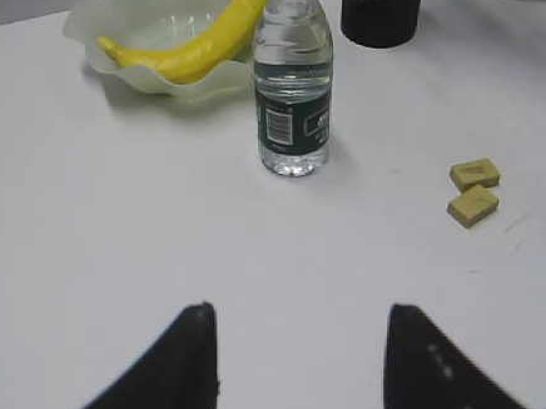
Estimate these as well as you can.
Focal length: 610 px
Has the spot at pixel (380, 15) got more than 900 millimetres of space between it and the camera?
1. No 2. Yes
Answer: 1.
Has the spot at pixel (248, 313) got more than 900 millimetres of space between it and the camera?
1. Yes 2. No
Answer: 2.
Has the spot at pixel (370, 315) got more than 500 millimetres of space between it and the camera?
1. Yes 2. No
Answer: 2.
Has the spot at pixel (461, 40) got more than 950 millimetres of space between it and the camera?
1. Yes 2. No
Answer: 2.
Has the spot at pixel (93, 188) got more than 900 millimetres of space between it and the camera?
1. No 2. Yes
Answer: 1.
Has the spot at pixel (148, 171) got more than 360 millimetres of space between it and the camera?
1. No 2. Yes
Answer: 2.
